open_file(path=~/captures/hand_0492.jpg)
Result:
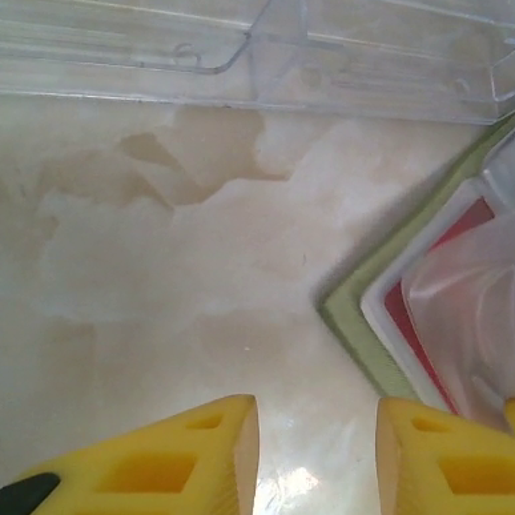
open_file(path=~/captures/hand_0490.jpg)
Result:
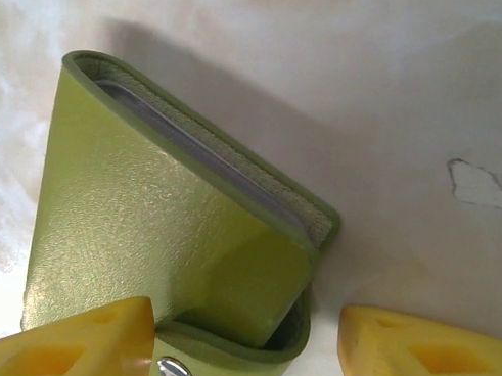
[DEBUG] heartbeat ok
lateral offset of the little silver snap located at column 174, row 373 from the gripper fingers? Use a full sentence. The arm's lateral step to align the jaws with the little silver snap located at column 174, row 373 is 19 millimetres left.
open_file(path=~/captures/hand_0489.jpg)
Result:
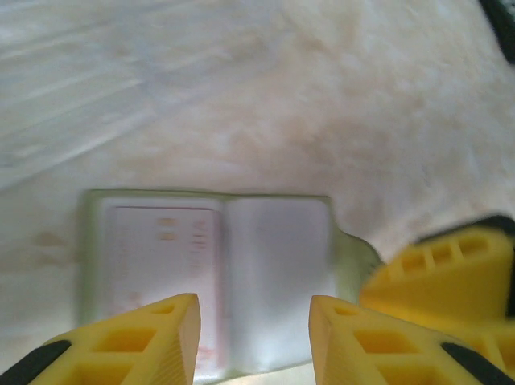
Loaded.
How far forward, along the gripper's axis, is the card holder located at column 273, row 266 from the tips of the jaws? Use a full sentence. The remaining forward travel before the fingers are even with the card holder located at column 273, row 266 is 82 millimetres.
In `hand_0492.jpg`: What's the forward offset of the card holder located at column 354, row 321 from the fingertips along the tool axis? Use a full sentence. Along where the gripper points, the separation between its tips and the card holder located at column 354, row 321 is 59 millimetres.
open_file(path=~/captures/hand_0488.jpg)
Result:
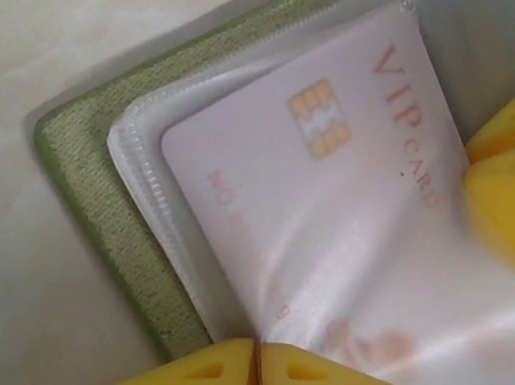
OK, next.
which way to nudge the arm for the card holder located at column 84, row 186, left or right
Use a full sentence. The lateral correction needed for the card holder located at column 84, row 186 is to the left.
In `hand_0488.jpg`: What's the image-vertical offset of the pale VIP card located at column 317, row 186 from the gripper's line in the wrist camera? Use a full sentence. In the tool frame, the up-or-down offset from the tool line to the pale VIP card located at column 317, row 186 is 26 millimetres up.
